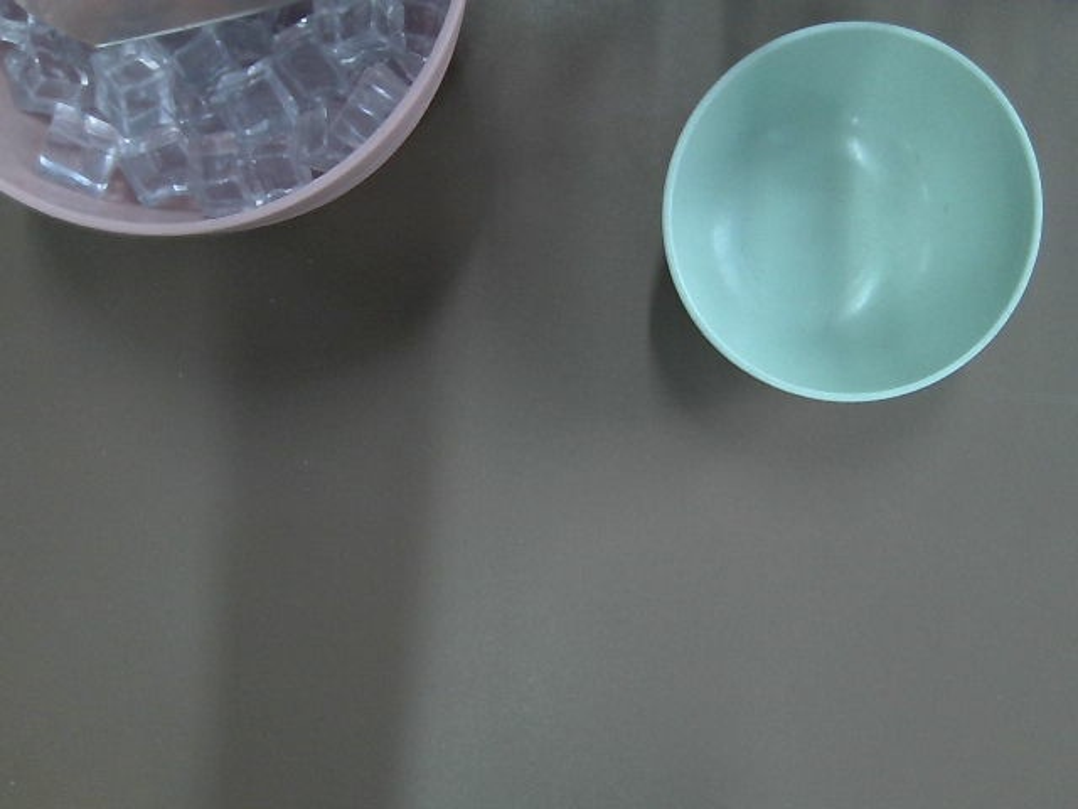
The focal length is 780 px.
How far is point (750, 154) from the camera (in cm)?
32.1
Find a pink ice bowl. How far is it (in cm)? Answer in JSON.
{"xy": [221, 101], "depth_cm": 28.0}
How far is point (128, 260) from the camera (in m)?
0.340
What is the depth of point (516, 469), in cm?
34.1
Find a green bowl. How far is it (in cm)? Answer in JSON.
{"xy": [851, 203], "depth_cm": 32.8}
